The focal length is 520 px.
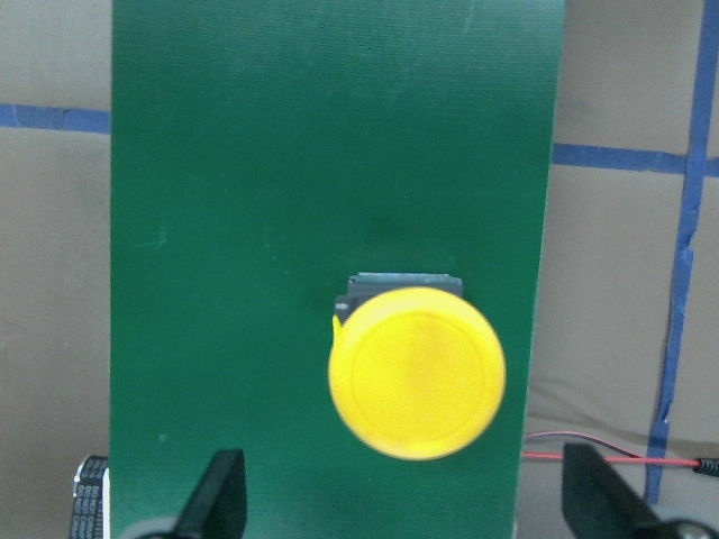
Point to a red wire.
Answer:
[670,462]

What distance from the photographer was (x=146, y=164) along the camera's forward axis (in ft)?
0.565

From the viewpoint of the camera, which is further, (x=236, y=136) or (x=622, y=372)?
(x=622, y=372)

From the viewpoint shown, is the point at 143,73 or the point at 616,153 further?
the point at 616,153

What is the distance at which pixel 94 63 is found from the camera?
23.9 centimetres

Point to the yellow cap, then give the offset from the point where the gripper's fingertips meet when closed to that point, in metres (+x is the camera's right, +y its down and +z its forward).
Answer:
[416,371], offset (0.003, -0.031, -0.022)

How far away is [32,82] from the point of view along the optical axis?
0.239 metres

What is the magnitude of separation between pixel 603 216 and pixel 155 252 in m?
0.205

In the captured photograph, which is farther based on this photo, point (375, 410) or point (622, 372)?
point (622, 372)

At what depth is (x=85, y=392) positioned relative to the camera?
0.257m

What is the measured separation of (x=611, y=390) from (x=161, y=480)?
215 millimetres

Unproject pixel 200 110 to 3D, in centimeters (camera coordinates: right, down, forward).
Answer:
(-5.3, -5.2, 17.1)

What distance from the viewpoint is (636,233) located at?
0.845ft

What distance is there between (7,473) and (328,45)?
25.9 cm

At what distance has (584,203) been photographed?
0.255 meters

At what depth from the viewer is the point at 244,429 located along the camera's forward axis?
18.6 centimetres

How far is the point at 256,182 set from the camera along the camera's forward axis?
17.5 cm

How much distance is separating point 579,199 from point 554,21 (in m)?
0.106

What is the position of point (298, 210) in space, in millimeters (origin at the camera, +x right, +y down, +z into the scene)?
(-21, -20, 177)
